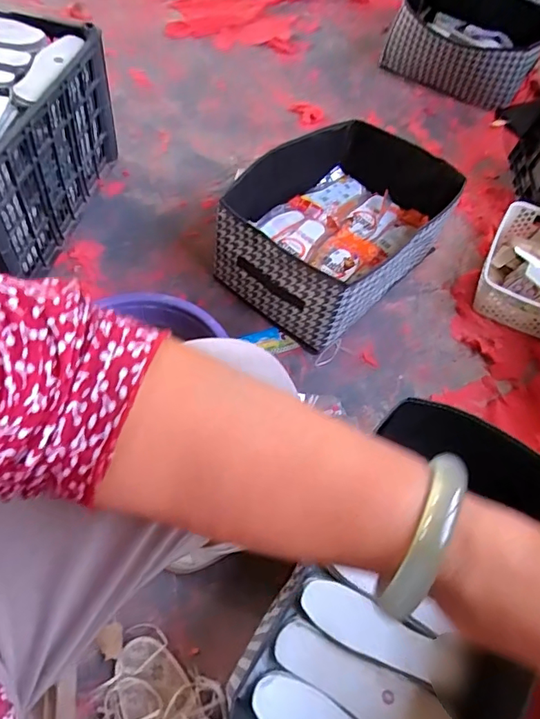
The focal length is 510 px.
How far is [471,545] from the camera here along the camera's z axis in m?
0.201

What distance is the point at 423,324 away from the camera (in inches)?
40.16

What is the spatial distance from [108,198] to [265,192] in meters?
0.372

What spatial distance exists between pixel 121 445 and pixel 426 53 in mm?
1660

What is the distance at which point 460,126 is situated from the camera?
56.66 inches

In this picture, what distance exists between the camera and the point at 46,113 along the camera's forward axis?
88.4 cm

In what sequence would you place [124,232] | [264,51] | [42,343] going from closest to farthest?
[42,343]
[124,232]
[264,51]

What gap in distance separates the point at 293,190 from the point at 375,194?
19.6cm

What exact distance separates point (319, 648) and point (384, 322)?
0.581m

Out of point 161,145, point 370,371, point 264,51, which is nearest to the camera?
point 370,371

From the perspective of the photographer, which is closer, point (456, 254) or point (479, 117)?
point (456, 254)

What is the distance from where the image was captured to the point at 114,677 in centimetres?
63.2

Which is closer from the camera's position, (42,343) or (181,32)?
(42,343)

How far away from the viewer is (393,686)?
65.3 cm

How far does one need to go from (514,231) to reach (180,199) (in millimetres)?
762

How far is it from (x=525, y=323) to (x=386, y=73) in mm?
986

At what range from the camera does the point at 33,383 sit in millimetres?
209

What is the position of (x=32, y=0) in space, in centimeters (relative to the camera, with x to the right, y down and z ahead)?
(-75.3, -114.1, 160.7)

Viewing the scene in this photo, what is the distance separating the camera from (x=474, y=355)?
996 mm

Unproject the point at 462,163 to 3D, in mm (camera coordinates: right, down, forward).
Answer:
(508, -518, 1338)

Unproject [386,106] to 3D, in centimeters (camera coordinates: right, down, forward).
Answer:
(33.1, -72.0, 144.0)

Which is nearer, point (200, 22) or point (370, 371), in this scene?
point (370, 371)

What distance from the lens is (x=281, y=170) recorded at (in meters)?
0.967
